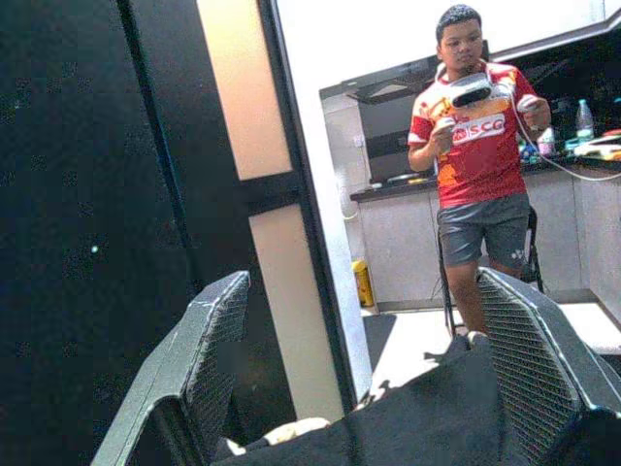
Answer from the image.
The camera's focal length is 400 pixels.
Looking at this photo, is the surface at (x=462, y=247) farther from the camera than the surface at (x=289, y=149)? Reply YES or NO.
YES.
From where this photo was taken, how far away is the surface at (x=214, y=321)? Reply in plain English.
85 millimeters or so.
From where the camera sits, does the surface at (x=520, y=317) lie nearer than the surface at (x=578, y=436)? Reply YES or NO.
NO.
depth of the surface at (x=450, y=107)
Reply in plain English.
The camera is 1499 millimeters from the surface at (x=450, y=107).
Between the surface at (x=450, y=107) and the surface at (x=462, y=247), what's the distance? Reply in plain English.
Straight line: 535 millimeters.
